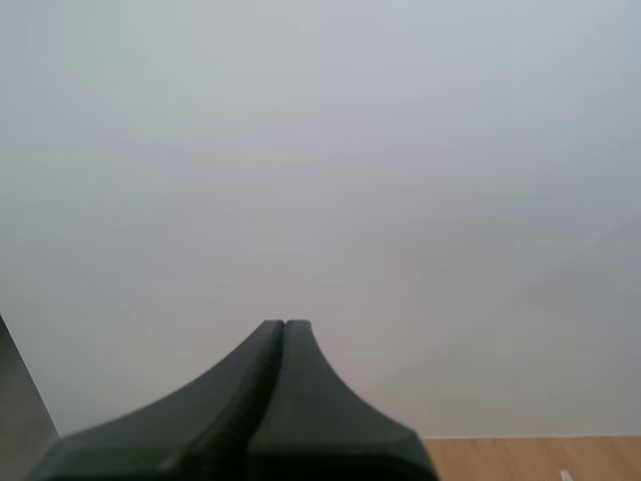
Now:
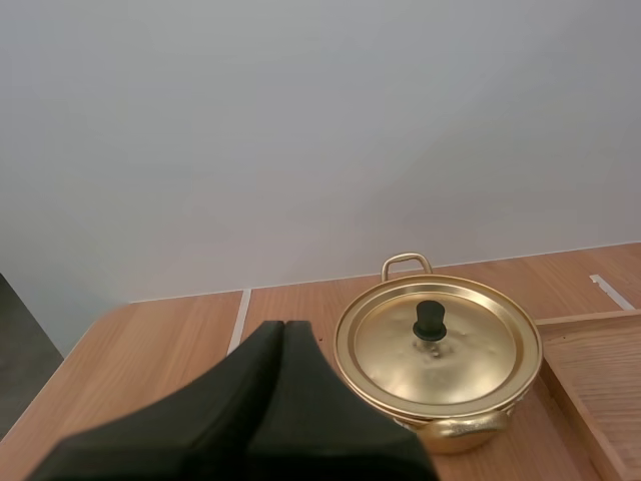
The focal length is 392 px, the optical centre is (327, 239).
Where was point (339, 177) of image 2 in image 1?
[347, 367]
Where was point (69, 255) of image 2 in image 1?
[103, 403]
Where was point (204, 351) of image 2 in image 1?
out of view
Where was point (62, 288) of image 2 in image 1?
[91, 428]
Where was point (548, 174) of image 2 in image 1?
[526, 378]
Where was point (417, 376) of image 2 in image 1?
out of view
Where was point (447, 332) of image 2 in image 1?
out of view
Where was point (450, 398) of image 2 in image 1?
out of view
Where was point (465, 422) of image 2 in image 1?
out of view
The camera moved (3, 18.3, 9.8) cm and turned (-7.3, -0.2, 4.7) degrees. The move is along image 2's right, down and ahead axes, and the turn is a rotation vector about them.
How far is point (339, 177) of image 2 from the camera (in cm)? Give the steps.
Same point in image 1: (347, 367)
Lens distortion: small
With the camera's turn undone = (347, 367) rotated by (7.3, 0.2, -4.7) degrees = (356, 312)
Disparity in y = 312 − 177 = 135 px
Pixels from centre = 312 − 239 = 73 px
Depth = (focal length × move down − pixels from centre × move ahead) ÷ disparity = (392 × 18.3 − 73 × 9.8) ÷ 135 = (7173.6 − 715.4) ÷ 135 = 6458.2 ÷ 135 = 47.8 cm
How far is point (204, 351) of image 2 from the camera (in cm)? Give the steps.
Same point in image 1: out of view, so can't triangulate
Estimated depth ≈ 46.2 cm
